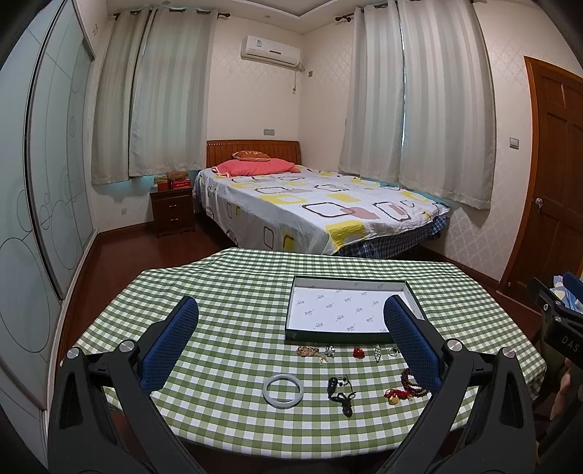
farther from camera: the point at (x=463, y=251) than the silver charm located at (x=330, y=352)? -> Yes
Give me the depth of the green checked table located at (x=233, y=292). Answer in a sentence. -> From the lens, the green checked table located at (x=233, y=292) is about 58.7 centimetres away.
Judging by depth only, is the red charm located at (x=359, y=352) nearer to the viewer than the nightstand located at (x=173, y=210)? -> Yes
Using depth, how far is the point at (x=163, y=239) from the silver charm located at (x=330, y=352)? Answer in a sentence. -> The estimated distance from the silver charm located at (x=330, y=352) to the point at (x=163, y=239) is 218.0 centimetres.
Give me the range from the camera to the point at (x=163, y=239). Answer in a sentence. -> The point at (x=163, y=239) appears at a camera distance of 206.3 centimetres.
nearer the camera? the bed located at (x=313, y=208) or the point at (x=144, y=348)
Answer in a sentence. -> Checking the bed located at (x=313, y=208) against the point at (x=144, y=348), the one with less depth is the point at (x=144, y=348).
